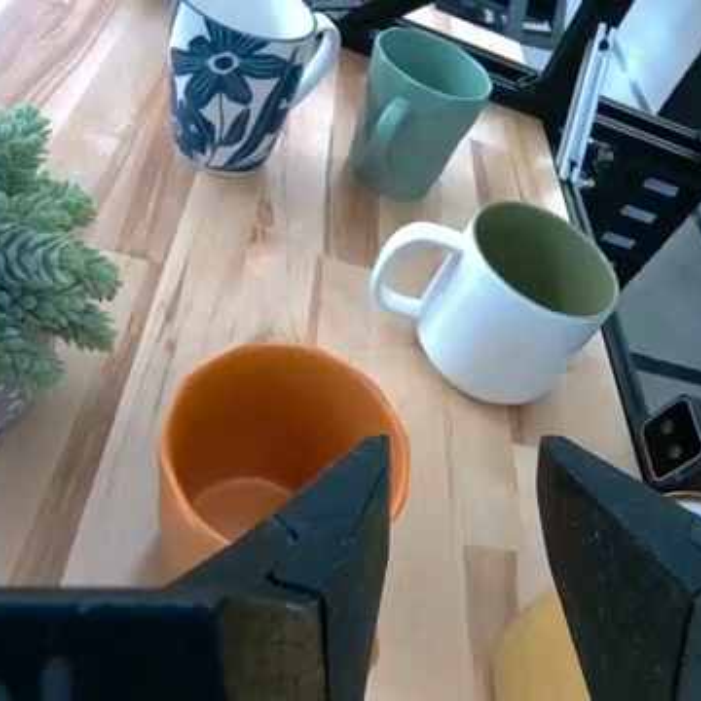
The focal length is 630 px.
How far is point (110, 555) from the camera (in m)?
0.265
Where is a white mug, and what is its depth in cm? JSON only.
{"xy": [499, 295], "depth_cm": 33.9}
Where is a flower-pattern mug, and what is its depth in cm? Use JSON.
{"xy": [240, 73], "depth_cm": 37.7}
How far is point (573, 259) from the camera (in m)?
0.399
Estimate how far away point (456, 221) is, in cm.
51.5
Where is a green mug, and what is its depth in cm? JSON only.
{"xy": [415, 108], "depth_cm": 43.4}
